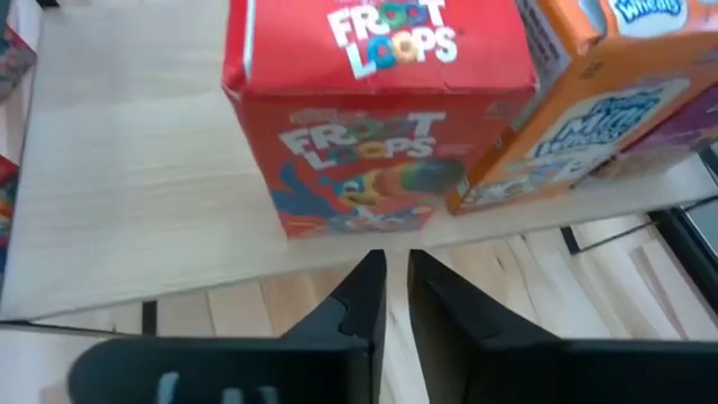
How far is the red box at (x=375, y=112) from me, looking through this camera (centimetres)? 9.2 cm
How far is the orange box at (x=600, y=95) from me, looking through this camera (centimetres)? 11.6 cm
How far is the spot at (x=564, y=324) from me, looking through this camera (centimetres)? 33.6 cm
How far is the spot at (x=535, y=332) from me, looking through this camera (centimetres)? 6.0 cm
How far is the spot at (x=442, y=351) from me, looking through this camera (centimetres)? 7.4 cm
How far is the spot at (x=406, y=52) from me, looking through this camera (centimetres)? 8.5 cm
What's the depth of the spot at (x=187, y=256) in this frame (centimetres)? 17.8 cm
